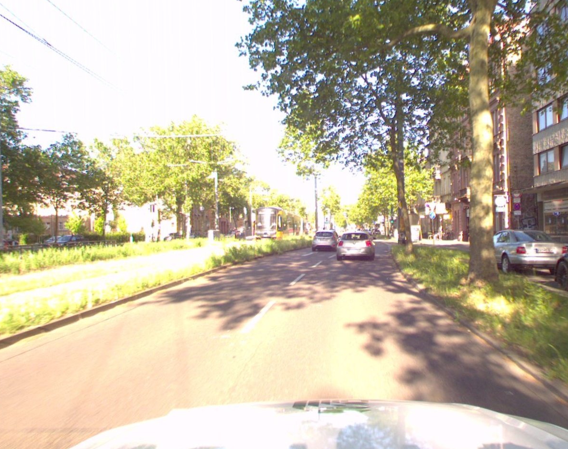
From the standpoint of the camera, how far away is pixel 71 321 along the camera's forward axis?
26.0ft

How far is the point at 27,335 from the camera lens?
22.8ft

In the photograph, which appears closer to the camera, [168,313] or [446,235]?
[168,313]

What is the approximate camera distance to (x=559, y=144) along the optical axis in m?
26.1

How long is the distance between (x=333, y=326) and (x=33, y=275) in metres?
12.6

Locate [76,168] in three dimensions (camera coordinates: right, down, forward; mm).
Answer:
(-17417, -4670, 41228)

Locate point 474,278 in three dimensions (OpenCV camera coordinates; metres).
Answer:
(4.16, 1.17, 9.72)

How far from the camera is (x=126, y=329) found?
294 inches

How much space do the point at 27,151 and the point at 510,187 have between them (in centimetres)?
3606

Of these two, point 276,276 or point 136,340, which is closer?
point 136,340

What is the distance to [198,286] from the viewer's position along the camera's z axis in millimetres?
12780

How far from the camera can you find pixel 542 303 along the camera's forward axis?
24.1 feet

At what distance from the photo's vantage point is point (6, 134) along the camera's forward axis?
36.3m

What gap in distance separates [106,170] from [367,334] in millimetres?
45472

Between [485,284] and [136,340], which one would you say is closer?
[136,340]

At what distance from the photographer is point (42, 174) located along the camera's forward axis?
116 ft

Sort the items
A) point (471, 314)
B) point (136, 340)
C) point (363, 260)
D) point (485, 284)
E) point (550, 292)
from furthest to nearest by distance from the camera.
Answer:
point (363, 260), point (485, 284), point (550, 292), point (471, 314), point (136, 340)

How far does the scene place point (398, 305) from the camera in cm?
890

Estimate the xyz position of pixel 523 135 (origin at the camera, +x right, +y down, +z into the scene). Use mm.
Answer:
(18571, -6747, 34265)

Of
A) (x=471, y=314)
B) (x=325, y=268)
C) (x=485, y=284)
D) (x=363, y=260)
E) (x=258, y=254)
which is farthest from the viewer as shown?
(x=258, y=254)

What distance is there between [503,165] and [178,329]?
34.7m

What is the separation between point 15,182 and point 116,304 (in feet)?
107

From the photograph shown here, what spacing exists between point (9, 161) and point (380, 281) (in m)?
32.0
